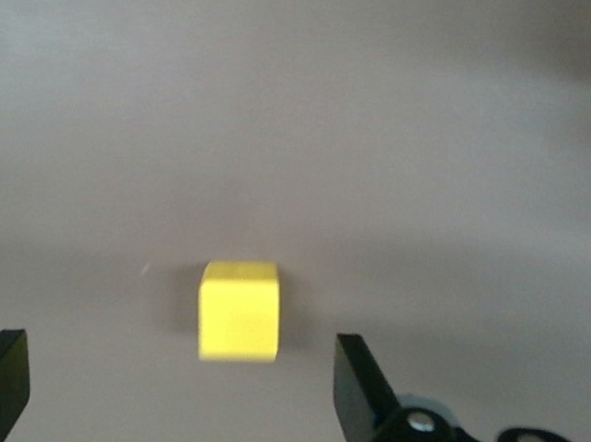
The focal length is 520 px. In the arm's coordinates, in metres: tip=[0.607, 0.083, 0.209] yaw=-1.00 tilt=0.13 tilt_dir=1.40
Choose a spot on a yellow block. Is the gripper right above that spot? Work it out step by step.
Yellow block: at (239, 290)
Where the gripper would land: (231, 231)
Error right in the picture ≈ 0.008 m
Error up in the picture ≈ -0.028 m
Picture right, in the arm's axes = (cos(yaw), sin(yaw)) = (cos(-1.00), sin(-1.00)) = (0.540, -0.841)
Picture up, in the arm's axes = (-sin(yaw), cos(yaw)) = (0.841, 0.540)
Move = error right × picture right + error up × picture up = 0.008 × (0.540, -0.841) + (-0.028) × (0.841, 0.540) = (-0.019, -0.022) m
New position = tip + move = (0.607, 0.083) + (-0.019, -0.022) = (0.588, 0.061) m
Distance to move = √((-0.019)² + (-0.022)²) = 0.029 m
Lined up (within 0.02 m)? 0.029 ≥ 0.02, so no
